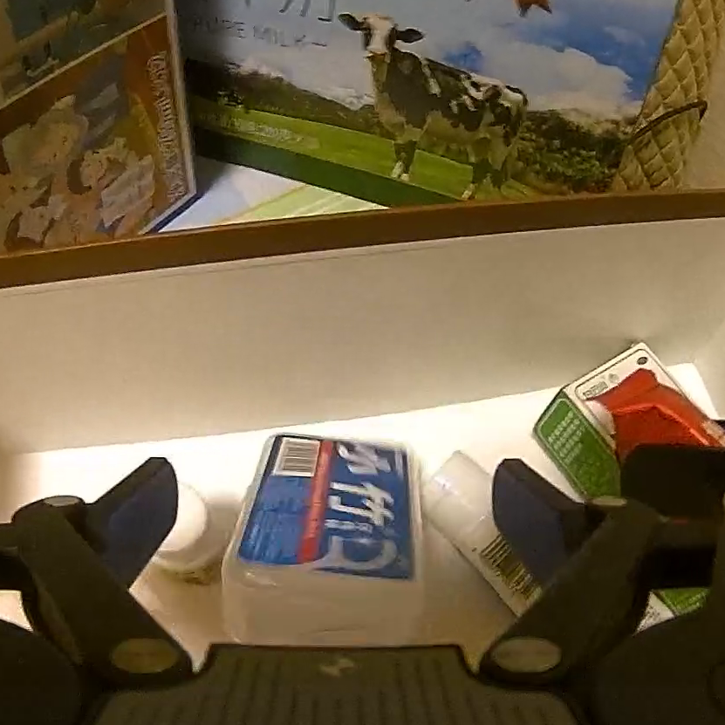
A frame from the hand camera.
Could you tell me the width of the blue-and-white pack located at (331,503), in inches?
1.4 in
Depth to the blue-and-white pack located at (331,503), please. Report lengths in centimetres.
13.6 cm
